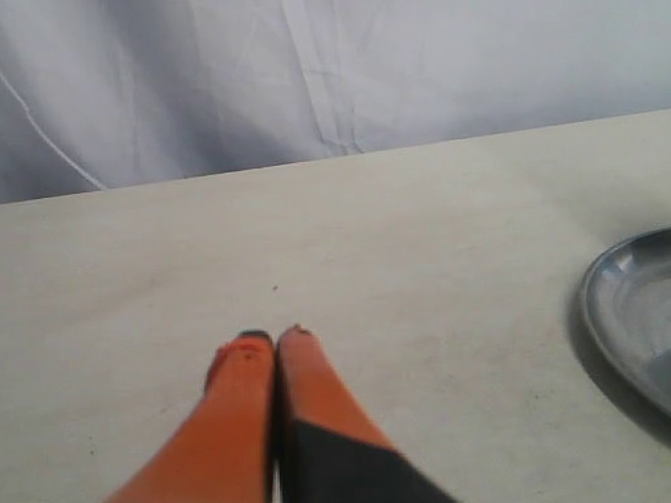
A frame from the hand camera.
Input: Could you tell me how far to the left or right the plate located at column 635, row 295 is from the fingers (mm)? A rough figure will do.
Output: My estimate is 245 mm to the right.
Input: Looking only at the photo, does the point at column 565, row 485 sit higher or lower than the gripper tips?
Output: In the photo, the point at column 565, row 485 appears lower than the gripper tips.
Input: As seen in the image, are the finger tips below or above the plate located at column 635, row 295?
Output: The finger tips appear below the plate located at column 635, row 295 in the image.
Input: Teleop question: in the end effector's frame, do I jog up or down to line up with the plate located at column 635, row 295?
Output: Move the gripper down.
